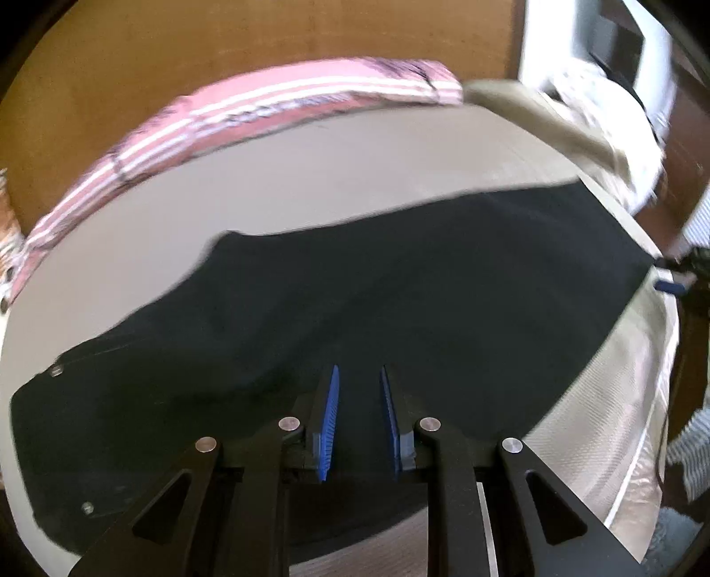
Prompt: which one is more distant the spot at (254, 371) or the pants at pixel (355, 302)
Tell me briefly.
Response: The pants at pixel (355, 302) sits farther back.

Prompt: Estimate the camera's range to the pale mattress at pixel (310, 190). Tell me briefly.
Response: Looks like 27.0 cm.

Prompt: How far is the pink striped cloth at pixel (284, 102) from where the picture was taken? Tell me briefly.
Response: Its depth is about 33.0 cm.

